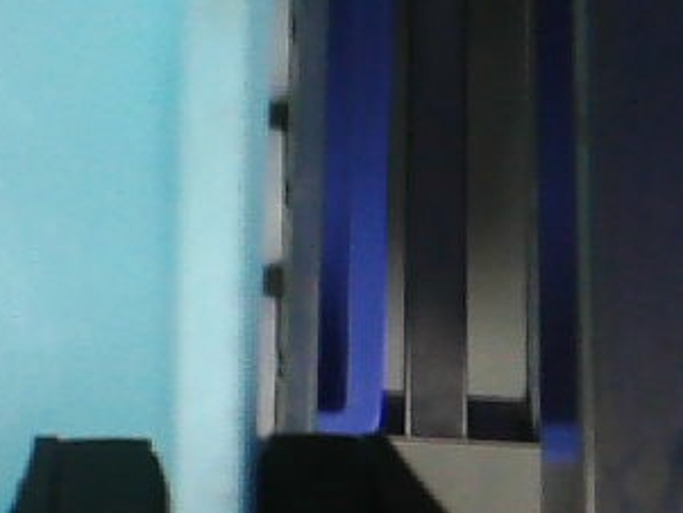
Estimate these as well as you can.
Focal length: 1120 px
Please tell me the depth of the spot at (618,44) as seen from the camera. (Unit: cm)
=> 22.5 cm
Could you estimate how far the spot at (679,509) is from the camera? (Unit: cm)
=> 21.1 cm
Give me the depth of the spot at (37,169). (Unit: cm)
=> 21.7 cm
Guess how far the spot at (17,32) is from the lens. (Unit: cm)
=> 21.4 cm
